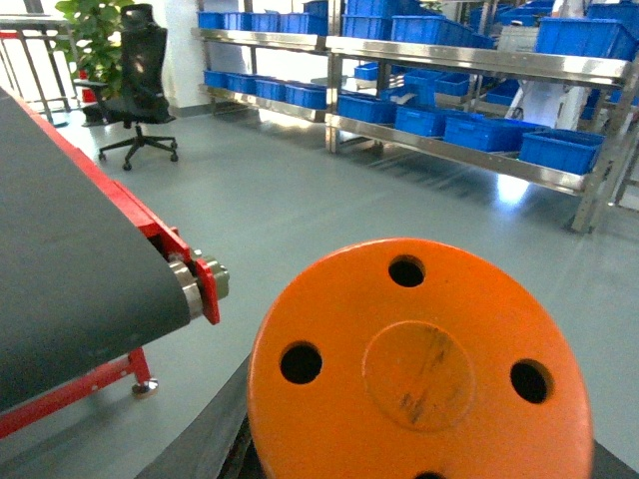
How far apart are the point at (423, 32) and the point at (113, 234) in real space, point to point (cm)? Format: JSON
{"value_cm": 238.0}
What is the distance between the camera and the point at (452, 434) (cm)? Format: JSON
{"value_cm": 6.9}
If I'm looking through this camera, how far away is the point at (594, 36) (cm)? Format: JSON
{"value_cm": 185.0}
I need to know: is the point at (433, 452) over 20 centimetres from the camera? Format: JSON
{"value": false}
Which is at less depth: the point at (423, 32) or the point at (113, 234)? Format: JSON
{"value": "point at (113, 234)"}
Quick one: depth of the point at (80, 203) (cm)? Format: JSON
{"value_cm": 66.7}
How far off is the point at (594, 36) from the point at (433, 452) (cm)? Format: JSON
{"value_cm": 239.4}
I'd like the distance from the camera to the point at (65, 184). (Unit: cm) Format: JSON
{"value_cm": 73.8}
